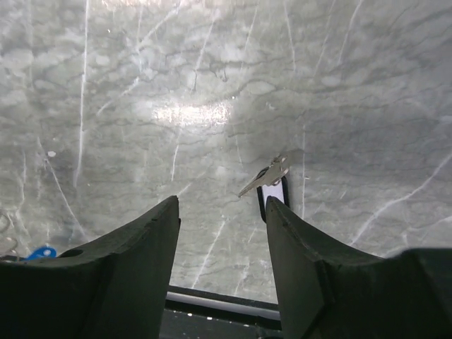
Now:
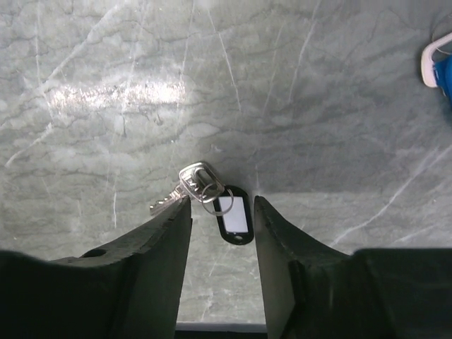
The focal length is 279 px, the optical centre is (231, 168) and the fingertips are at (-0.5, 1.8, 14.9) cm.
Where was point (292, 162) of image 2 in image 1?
[337, 123]
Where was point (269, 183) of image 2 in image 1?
[314, 144]
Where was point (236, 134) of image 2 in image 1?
[288, 93]
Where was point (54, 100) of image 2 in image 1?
[145, 57]
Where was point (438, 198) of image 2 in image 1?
out of view
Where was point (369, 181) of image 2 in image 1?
[413, 148]
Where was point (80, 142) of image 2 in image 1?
[157, 95]
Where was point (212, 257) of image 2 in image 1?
[253, 221]
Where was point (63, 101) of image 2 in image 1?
[151, 58]
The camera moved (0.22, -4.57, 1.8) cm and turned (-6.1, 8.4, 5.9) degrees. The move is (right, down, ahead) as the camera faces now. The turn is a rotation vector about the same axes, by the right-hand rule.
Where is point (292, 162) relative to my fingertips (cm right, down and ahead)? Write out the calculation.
In image 1: (337, 123)
Lens distortion: small
Corrected for the turn = (337, 123) rotated by (6.1, -8.4, -5.9) degrees = (288, 86)
Shift in y = 86 − 162 = -76 px
Pixels from centre = 86 − 168 = -82 px
Depth = (focal length × move down − pixels from centre × move ahead) ÷ shift = (279 × (-4.57) − (-82) × 1.8) ÷ (-76) = (-1275.03 − (-147.6)) ÷ (-76) = -1127.43 ÷ (-76) = 14.8 cm
Right of the camera = (x − centre x) × depth ÷ focal length = (292 − 231) × 14.8 ÷ 279 = 3.2 cm
Down from the camera = (y − centre y) × depth ÷ focal length = (162 − 168) × 14.8 ÷ 279 = -0.3 cm
Offset = (right, down, depth) − fingertips = (3.2, -0.3, 14.8) − (-0.5, 1.8, 14.9) = (3.7, -2.1, -0.1) cm
Between the fingers? no
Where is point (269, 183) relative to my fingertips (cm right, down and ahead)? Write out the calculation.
In image 1: (314, 144)
Lens distortion: small
Corrected for the turn = (314, 144) rotated by (6.1, -8.4, -5.9) degrees = (268, 109)
Shift in y = 109 − 183 = -74 px
Pixels from centre = 109 − 168 = -59 px
Depth = (focal length × move down − pixels from centre × move ahead) ÷ shift = (279 × (-4.57) − (-59) × 1.8) ÷ (-74) = (-1275.03 − (-106.2)) ÷ (-74) = -1168.83 ÷ (-74) = 15.8 cm
Right of the camera = (x − centre x) × depth ÷ focal length = (269 − 231) × 15.8 ÷ 279 = 2.2 cm
Down from the camera = (y − centre y) × depth ÷ focal length = (183 − 168) × 15.8 ÷ 279 = 0.8 cm
Offset = (right, down, depth) − fingertips = (2.2, 0.8, 15.8) − (-0.5, 1.8, 14.9) = (2.7, -1.0, 0.9) cm
Between the fingers? maybe
